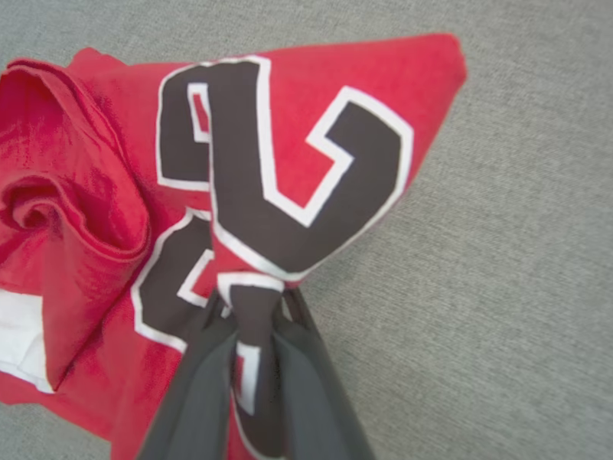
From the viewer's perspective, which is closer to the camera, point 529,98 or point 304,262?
point 304,262

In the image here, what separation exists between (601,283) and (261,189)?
0.492ft

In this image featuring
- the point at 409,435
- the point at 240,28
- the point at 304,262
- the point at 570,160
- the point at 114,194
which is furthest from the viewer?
the point at 240,28

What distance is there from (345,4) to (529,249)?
0.149 metres

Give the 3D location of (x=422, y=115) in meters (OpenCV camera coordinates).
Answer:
(0.022, -0.022, 0.077)

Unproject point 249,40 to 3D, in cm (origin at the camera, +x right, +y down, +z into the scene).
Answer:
(-3.1, -10.2, 20.2)

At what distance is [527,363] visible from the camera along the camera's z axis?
0.504 feet

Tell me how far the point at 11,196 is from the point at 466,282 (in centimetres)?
17.5

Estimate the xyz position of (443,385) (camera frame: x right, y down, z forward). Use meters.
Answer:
(0.052, 0.060, 0.154)

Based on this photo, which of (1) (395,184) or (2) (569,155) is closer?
(1) (395,184)

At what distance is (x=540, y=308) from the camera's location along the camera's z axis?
15.8 cm

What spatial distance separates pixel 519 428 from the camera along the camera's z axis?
0.488ft

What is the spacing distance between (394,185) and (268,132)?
2.6cm

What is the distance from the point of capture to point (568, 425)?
148 millimetres

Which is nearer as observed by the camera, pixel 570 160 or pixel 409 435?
pixel 409 435

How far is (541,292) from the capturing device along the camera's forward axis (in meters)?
0.159

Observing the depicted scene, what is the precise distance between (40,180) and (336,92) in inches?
4.16

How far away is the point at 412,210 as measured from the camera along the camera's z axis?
0.171 m

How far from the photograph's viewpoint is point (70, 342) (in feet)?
0.408

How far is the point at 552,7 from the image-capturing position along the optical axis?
19.7 cm

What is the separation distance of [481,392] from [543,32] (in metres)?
0.164

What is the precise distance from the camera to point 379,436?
0.151 m

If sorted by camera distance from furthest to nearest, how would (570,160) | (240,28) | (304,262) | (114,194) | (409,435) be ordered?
(240,28), (570,160), (409,435), (114,194), (304,262)
